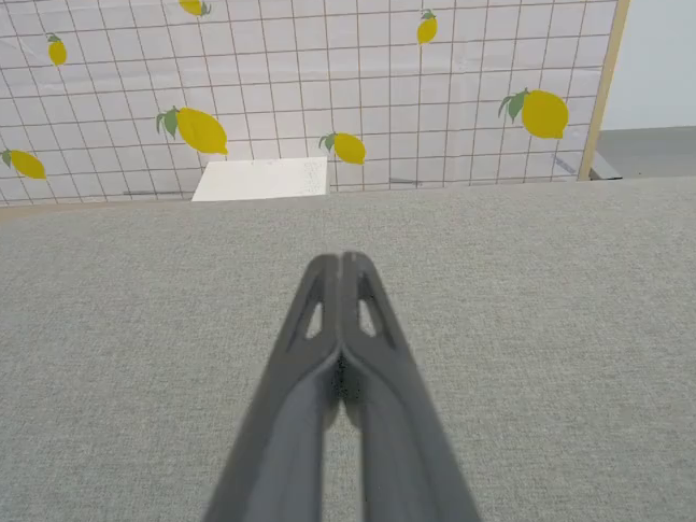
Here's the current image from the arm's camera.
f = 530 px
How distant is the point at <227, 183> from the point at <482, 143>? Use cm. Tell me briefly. 44.4 centimetres
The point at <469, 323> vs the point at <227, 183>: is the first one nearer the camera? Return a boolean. True
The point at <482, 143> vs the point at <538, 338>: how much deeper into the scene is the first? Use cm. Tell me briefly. That's about 62.4 centimetres.
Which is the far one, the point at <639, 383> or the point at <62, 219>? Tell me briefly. It's the point at <62, 219>.
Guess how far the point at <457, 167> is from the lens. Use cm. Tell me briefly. It's about 94.0 centimetres away.
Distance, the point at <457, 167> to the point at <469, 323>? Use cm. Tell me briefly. About 68.6 centimetres apart.
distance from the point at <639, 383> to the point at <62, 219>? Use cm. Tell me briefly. About 43.1 centimetres, straight-line.
